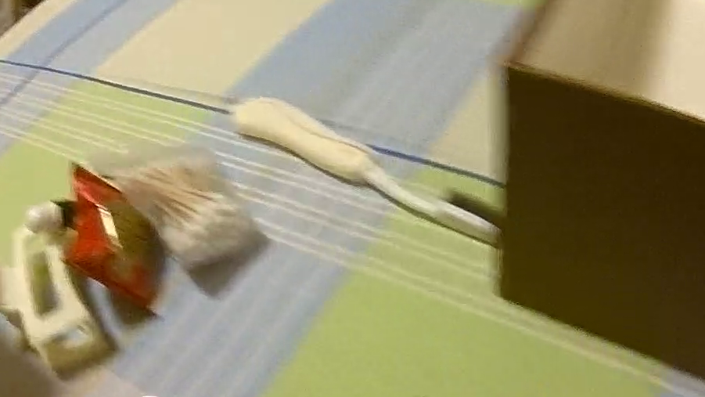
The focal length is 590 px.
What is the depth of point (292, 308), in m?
0.26
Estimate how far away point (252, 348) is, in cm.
25.5
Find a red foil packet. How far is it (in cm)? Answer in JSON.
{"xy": [113, 247], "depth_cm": 26.3}
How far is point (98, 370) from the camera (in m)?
0.27
